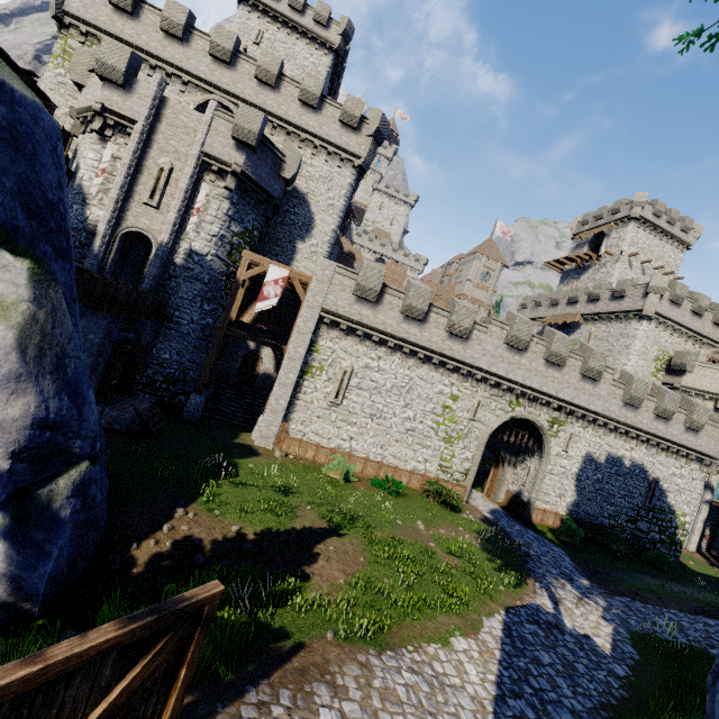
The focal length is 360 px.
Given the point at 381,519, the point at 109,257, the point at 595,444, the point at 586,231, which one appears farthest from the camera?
the point at 586,231

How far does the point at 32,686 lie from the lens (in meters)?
2.66

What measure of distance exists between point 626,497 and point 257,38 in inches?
2033

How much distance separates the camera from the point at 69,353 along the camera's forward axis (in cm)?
739

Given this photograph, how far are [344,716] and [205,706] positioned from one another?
7.46ft

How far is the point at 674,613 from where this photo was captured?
15.6m

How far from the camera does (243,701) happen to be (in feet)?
17.3

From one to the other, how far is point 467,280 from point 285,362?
5429 centimetres

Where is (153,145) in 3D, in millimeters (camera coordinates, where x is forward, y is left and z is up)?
(19719, 11307, 11739)

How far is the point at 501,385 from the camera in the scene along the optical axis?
2286cm

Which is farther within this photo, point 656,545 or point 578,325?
point 578,325

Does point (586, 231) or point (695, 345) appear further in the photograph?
point (586, 231)

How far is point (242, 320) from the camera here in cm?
2406

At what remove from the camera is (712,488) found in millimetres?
32531

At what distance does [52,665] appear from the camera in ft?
9.00

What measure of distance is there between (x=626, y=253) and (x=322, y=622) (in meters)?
56.0

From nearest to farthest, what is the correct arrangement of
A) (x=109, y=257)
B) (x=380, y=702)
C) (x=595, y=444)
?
(x=380, y=702) < (x=109, y=257) < (x=595, y=444)

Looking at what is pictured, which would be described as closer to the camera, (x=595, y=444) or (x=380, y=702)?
(x=380, y=702)

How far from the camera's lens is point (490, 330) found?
22.1 m

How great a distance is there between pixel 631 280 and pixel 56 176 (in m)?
45.3

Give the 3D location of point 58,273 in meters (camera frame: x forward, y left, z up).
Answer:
(9.34, 7.80, 2.23)

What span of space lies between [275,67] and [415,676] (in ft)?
103

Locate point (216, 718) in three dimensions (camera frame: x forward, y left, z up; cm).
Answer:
(476, 190, -475)
